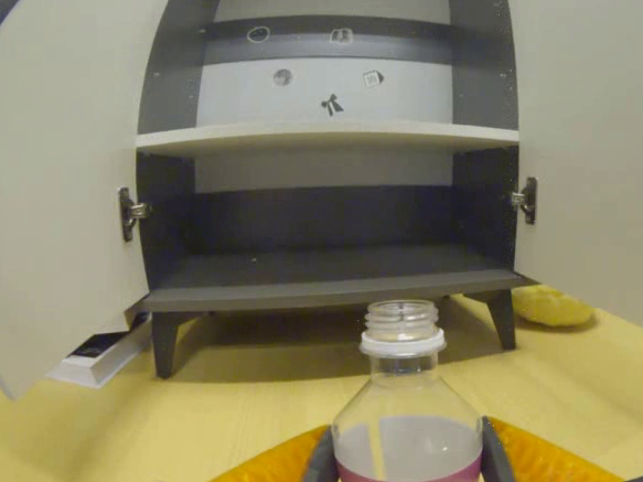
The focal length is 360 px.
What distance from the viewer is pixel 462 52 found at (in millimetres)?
553

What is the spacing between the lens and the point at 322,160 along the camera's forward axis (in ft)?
2.093

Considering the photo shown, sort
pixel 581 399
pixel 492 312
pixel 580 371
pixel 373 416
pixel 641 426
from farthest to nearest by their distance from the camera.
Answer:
pixel 492 312, pixel 580 371, pixel 581 399, pixel 641 426, pixel 373 416

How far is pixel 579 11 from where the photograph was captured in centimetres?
21.9

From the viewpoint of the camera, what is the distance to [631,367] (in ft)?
0.961

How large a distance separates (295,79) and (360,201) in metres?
0.301

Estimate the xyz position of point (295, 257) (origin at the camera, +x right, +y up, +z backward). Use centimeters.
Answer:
(-4.4, -3.0, -57.0)

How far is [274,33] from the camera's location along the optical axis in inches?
23.37

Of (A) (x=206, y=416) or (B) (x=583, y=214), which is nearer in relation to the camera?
(B) (x=583, y=214)

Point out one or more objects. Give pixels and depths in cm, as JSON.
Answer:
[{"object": "table", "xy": [221, 399], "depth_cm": 36.9}, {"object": "open cabinet", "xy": [331, 125], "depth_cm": 37.8}]

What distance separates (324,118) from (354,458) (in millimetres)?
637

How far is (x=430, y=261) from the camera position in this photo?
500mm

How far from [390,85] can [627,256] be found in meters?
0.563

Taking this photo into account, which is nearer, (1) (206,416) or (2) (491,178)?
(1) (206,416)

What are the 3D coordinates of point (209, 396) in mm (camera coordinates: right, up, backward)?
(-146, -207, -375)

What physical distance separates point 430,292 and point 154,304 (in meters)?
0.337

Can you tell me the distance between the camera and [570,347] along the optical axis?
0.378 metres

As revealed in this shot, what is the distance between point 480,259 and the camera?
19.12 inches
